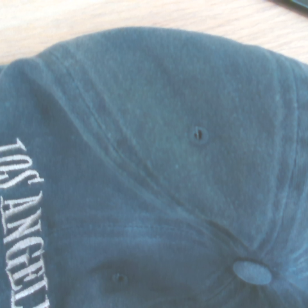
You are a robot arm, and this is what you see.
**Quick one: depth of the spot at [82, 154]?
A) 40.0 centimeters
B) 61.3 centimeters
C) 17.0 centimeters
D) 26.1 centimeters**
C) 17.0 centimeters

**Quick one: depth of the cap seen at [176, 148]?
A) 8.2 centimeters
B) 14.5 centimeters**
B) 14.5 centimeters

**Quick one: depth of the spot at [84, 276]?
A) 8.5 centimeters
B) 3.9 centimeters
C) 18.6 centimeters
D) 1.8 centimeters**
C) 18.6 centimeters

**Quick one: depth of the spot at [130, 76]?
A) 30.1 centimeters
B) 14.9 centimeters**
B) 14.9 centimeters

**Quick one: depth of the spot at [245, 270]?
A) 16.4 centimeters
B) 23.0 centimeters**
A) 16.4 centimeters

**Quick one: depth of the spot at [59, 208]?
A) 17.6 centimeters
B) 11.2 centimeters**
A) 17.6 centimeters

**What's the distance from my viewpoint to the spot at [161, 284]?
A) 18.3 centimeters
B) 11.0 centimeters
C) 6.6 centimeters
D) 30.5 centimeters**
A) 18.3 centimeters

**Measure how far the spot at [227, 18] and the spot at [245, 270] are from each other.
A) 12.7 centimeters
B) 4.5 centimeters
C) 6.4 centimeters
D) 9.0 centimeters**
A) 12.7 centimeters

